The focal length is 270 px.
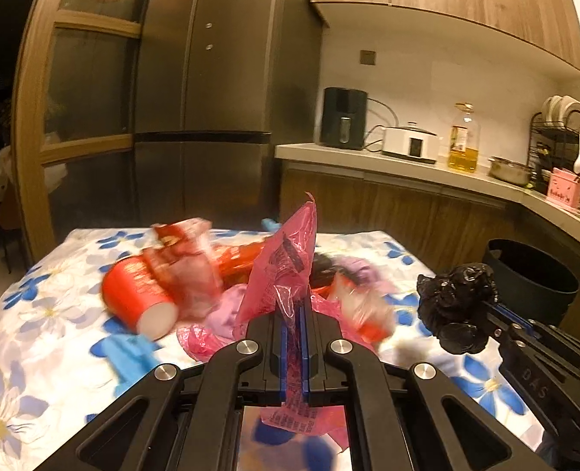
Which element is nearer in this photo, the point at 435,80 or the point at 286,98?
the point at 286,98

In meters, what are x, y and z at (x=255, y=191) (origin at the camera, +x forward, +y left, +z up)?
(0.948, 0.124, 0.158)

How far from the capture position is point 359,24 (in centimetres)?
107.9

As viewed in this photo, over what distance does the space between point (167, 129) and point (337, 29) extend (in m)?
1.105

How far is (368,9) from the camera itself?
2.899 feet

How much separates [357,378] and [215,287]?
0.234 metres

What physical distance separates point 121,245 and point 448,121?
1538mm

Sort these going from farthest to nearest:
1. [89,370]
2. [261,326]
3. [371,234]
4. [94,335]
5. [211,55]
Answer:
1. [211,55]
2. [371,234]
3. [94,335]
4. [89,370]
5. [261,326]

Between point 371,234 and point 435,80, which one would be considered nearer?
point 371,234

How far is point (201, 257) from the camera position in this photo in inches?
9.91

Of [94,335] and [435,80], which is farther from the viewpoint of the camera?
[435,80]

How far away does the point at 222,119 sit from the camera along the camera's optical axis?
34.85 inches

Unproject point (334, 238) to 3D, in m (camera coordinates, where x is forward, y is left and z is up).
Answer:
(0.602, -0.101, -0.006)

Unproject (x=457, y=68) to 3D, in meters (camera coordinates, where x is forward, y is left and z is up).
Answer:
(1.046, -0.929, 0.924)

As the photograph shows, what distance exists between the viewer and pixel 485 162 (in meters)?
1.172

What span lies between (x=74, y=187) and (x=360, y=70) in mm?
1573

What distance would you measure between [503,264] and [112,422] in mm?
474

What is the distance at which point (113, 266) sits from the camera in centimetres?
25.3

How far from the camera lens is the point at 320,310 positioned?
120 mm

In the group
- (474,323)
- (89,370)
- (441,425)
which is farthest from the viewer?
(89,370)

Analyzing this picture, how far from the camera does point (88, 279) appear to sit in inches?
12.32

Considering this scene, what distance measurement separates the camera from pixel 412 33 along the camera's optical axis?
1.042 meters

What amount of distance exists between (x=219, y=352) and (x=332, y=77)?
1564 mm
